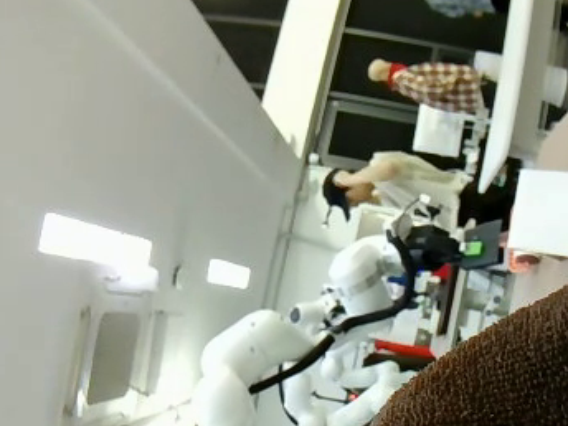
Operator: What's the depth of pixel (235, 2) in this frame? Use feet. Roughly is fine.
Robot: 18 ft, roughly.
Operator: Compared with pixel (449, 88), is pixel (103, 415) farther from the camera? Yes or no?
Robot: No.
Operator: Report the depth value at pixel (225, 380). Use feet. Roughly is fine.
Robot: Maybe 3 ft.
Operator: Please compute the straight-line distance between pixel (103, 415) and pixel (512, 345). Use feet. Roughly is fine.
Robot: They're about 11 ft apart.
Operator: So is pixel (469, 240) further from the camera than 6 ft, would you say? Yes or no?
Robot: No.
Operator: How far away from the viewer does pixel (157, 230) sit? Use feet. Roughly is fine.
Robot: Depth: 12 ft.
